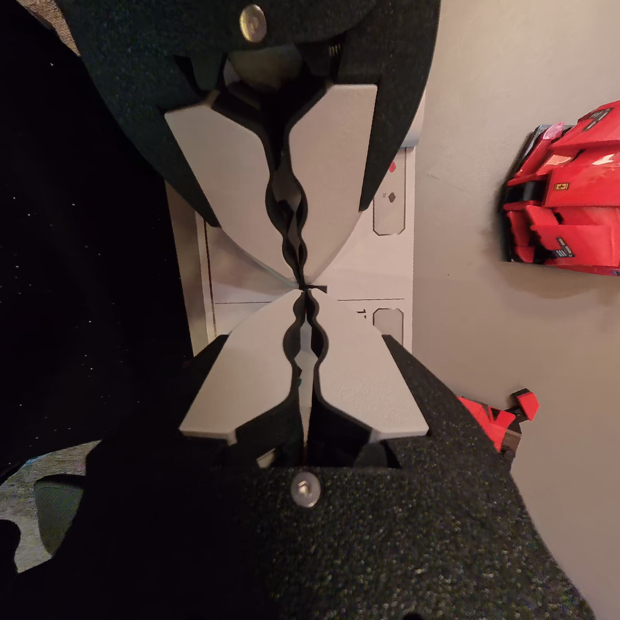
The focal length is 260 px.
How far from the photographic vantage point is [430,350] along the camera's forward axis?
15.2cm

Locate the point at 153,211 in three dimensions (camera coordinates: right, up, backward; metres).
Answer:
(-0.099, 0.063, -0.164)

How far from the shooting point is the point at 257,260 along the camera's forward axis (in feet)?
0.412

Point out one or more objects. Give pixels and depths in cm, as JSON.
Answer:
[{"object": "small red-and-black sub-assembly", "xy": [503, 419], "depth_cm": 14.0}, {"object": "built red Lego car", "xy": [567, 201], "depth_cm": 11.1}]

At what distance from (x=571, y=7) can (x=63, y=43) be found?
0.872 feet

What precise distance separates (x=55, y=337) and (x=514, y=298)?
0.929ft

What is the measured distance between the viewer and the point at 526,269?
0.452 ft

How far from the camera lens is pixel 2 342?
0.527 feet

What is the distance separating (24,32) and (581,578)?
0.455 metres

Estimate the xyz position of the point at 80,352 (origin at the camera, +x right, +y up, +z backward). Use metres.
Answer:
(-0.160, -0.030, -0.182)

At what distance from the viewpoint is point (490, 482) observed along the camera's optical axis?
2.17 inches

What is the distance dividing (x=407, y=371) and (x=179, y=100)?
4.06 inches

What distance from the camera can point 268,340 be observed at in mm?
92

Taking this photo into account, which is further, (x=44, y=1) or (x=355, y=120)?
(x=44, y=1)

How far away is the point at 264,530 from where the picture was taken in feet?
0.147

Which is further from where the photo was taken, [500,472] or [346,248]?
[346,248]

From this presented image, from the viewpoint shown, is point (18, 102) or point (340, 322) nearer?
point (340, 322)

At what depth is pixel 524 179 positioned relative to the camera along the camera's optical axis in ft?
0.398
